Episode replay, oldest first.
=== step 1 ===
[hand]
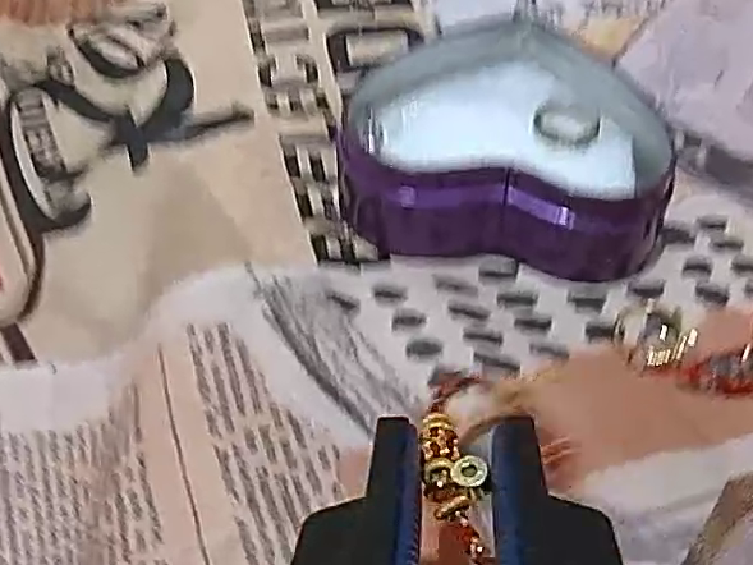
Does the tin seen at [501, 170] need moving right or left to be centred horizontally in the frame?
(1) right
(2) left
2
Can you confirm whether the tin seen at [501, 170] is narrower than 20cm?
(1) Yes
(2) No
1
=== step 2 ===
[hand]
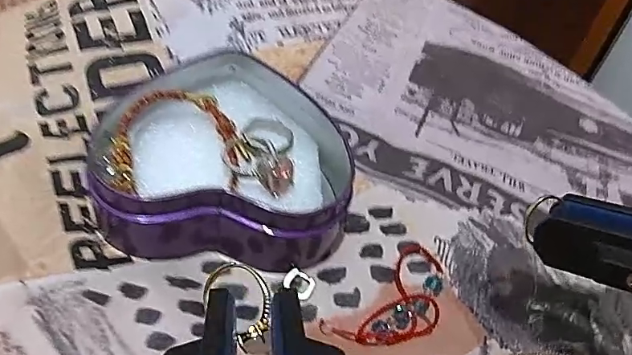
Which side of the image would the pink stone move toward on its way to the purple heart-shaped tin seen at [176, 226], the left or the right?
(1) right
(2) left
2
